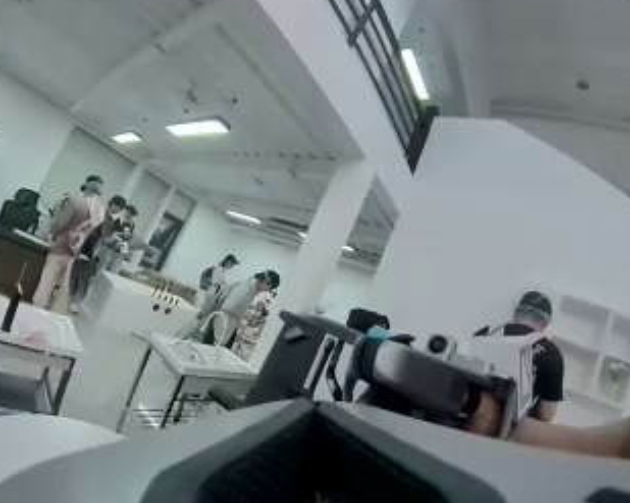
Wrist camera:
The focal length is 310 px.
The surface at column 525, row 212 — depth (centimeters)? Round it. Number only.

252

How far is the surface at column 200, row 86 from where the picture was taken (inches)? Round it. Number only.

110

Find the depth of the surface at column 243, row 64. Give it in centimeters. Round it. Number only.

223

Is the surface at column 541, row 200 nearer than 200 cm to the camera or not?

no

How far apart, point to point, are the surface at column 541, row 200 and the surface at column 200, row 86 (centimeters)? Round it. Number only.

348

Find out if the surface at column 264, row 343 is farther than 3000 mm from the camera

no

